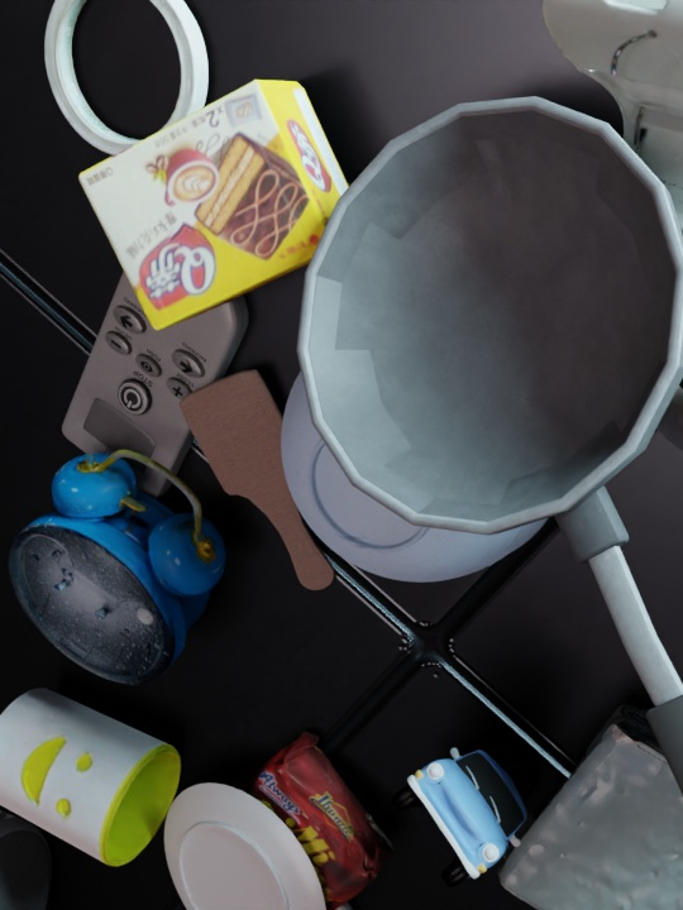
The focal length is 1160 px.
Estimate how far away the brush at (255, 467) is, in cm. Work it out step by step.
Edges: (218, 379), (323, 589)
Actual span parallel to the image plane ≈ 13.2 cm
Span in pixels = √((323 − 218)² + (589 − 379)²) = 235 px
Depth = focal length × actual span / span in pixels = 1160 × 13.2 / 235 = 65.2 cm
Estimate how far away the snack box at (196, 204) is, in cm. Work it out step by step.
Edges: (113, 252), (330, 145)
Actual span parallel to the image plane ≈ 11.7 cm
Span in pixels = √((330 − 113)² + (252 − 145)²) = 242 px
Depth = focal length × actual span / span in pixels = 1160 × 11.7 / 242 = 56.1 cm
